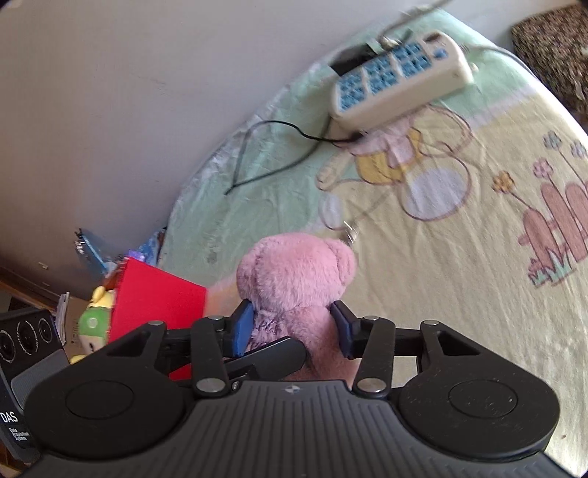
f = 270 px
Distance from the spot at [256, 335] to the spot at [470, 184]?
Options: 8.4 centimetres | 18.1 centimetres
18.1 centimetres

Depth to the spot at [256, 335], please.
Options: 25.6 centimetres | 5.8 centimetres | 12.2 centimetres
12.2 centimetres

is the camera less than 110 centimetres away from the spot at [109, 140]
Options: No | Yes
Yes

